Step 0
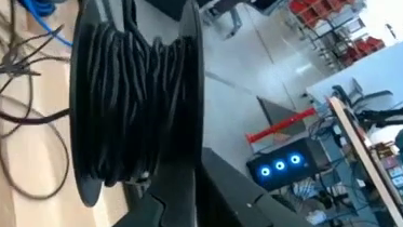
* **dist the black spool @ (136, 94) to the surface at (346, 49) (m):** 5.76
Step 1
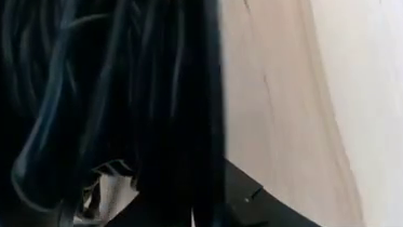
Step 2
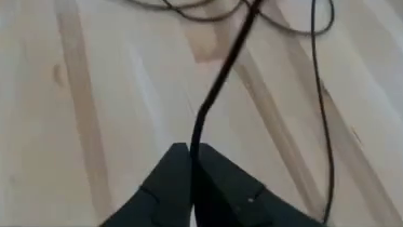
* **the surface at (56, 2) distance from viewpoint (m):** 0.24
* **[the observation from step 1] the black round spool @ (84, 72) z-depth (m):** 0.09
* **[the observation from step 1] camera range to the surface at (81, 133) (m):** 0.09
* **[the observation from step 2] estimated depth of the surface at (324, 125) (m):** 0.25
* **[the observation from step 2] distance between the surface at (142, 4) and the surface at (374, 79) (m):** 0.18
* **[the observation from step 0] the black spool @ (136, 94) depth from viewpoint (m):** 0.11
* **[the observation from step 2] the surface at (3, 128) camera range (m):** 0.19
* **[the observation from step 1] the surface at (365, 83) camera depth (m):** 0.13
